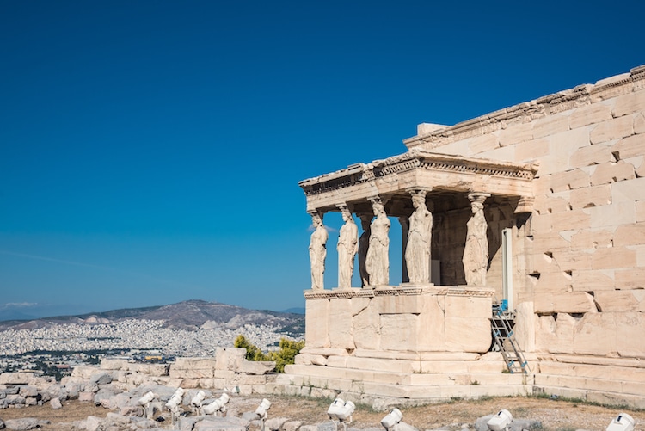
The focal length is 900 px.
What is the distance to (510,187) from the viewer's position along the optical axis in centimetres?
1761

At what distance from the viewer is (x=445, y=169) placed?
1733cm

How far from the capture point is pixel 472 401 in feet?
52.0

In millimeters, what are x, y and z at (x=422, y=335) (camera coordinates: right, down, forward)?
(1870, 2231, 16734)

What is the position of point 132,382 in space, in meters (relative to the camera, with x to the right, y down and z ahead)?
(-4.68, 4.10, 22.05)

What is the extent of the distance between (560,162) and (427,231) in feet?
9.38

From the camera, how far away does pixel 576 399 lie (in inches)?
619

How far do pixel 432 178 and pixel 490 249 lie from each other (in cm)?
254

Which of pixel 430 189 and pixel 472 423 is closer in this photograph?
pixel 472 423

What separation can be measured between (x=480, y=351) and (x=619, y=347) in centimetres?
272

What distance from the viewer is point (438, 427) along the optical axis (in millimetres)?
13680

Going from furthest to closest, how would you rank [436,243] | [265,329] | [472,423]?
[265,329] > [436,243] > [472,423]

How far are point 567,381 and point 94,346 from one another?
4545cm

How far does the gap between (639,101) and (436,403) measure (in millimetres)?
6342

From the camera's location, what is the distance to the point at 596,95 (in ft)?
54.1

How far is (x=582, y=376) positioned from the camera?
52.9 feet

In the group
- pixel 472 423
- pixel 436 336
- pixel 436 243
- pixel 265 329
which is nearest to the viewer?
pixel 472 423

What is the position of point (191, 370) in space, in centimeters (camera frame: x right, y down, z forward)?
(-320, 377, 2184)

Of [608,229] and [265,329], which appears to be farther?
[265,329]

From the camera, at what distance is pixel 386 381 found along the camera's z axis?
16.7 metres

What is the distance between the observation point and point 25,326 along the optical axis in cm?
7419

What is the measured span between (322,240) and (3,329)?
2394 inches
